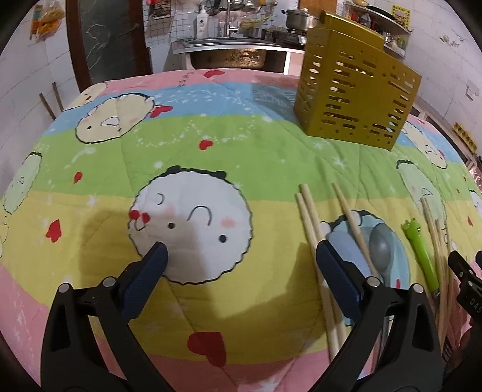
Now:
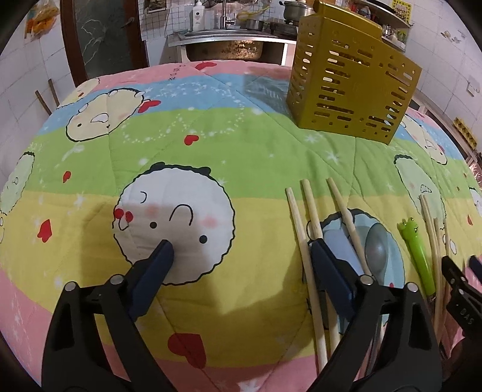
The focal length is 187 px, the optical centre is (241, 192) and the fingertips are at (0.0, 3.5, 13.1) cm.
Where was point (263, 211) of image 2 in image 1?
[277, 213]
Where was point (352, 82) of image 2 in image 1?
[357, 91]
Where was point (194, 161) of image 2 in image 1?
[210, 165]
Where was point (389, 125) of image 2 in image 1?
[391, 132]
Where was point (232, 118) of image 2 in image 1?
[244, 125]
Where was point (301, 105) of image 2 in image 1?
[309, 113]
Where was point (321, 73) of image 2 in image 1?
[329, 82]
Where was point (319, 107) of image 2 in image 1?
[326, 116]
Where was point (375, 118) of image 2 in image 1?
[377, 125]
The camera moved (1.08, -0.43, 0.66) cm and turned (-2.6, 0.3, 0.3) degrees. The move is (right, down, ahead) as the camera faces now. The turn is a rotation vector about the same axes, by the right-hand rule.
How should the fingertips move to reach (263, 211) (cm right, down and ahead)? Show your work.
Match in image 1: (277, 213)
Lens distortion: small
Corrected for the turn = (277, 213) rotated by (2.6, -0.3, -0.3) degrees = (276, 204)
Shift in x = 276 − 263 = 13 px
Pixels from centre = 276 − 241 = 35 px
Depth = (focal length × move right − pixels from centre × move ahead) / shift = (187 × 1.08 − 35 × 0.66) / 13 = (201.96 − 23.1) / 13 = 178.86 / 13 = 13.8 cm
Right of the camera = (x − centre x) × depth / focal length = (263 − 241) × 13.8 / 187 = 1.6 cm
Down from the camera = (y − centre y) × depth / focal length = (211 − 192) × 13.8 / 187 = 1.4 cm
Offset = (right, down, depth) − fingertips = (1.6, 1.4, 13.8) − (0.0, 3.5, 13.1) = (1.6, -2.1, 0.7) cm
Would the fingertips close on that exact spot? maybe
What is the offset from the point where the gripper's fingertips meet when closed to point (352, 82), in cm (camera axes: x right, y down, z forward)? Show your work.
Match in image 1: (357, 91)
Lens distortion: too large to triangulate
Estimated depth ≈ 14.4 cm
Right of the camera ≈ 11.7 cm
Down from the camera ≈ -11.4 cm
Offset = (right, down, depth) − fingertips = (11.7, -11.4, 14.4) − (0.0, 3.5, 13.1) = (11.7, -14.9, 1.3) cm
Would the fingertips close on that exact spot? no
